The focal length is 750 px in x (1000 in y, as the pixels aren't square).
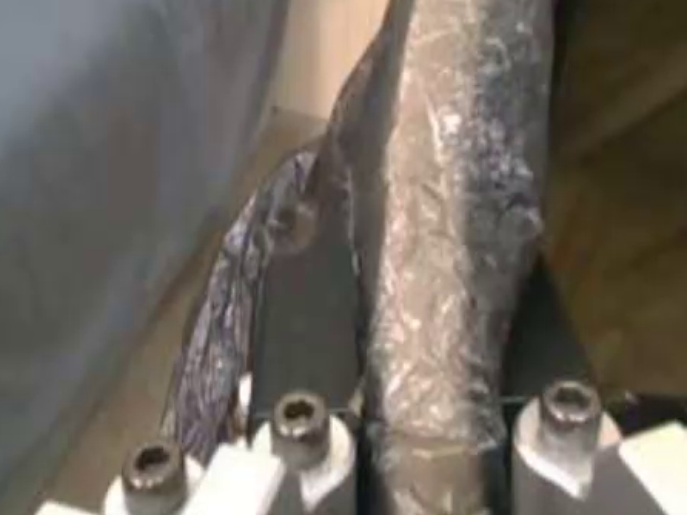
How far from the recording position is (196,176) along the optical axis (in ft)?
2.119

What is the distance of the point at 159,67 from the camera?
21.88 inches

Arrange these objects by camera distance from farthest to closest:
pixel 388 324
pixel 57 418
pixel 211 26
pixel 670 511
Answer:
pixel 211 26
pixel 57 418
pixel 388 324
pixel 670 511

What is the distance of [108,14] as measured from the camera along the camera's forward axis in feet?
1.702

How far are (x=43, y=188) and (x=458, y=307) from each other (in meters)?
0.391

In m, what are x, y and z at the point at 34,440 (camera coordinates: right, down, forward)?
(-0.197, 0.088, 0.483)

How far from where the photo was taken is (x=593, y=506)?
3.56 inches

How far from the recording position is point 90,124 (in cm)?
48.3

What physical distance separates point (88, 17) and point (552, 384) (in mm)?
474

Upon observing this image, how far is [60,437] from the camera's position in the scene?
1.698 feet

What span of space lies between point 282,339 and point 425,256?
0.024 meters

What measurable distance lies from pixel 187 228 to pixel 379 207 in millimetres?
552

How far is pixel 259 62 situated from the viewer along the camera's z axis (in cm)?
75.9

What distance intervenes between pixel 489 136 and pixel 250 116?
661 millimetres

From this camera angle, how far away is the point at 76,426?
1.767ft

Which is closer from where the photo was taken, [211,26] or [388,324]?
[388,324]

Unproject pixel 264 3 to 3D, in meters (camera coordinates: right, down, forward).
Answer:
(-0.080, -0.188, 0.749)

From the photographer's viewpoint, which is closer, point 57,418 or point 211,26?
point 57,418

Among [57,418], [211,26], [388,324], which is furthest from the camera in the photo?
[211,26]

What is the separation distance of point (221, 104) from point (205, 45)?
0.188 ft

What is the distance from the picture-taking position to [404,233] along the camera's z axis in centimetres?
11.2

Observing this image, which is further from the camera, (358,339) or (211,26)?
(211,26)

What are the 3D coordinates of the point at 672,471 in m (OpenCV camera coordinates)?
(0.035, 0.017, 0.083)
